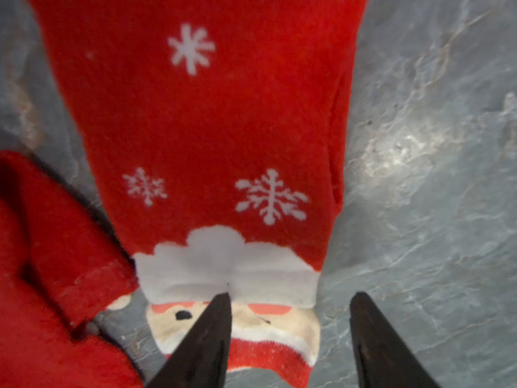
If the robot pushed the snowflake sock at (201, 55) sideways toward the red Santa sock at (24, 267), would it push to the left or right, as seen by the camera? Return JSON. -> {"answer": "left"}
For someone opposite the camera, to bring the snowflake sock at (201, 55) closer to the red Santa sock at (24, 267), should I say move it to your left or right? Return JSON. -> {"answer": "right"}
